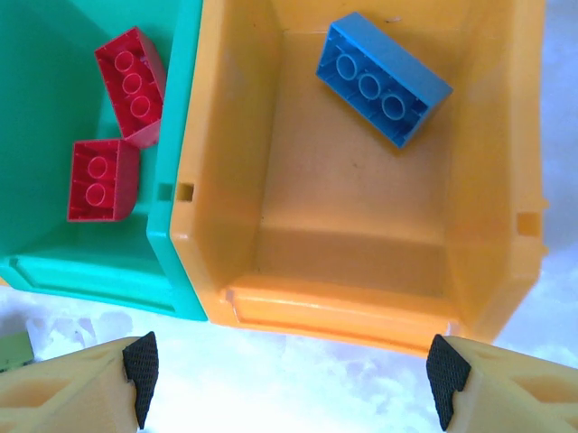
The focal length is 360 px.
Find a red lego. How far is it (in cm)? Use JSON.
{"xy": [105, 164], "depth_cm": 20.8}
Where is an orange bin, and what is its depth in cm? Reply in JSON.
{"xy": [313, 229], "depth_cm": 19.7}
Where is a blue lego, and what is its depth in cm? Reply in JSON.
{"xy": [368, 69], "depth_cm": 17.6}
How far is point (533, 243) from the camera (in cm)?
10.7
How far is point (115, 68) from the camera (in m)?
0.215
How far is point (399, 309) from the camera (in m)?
0.144
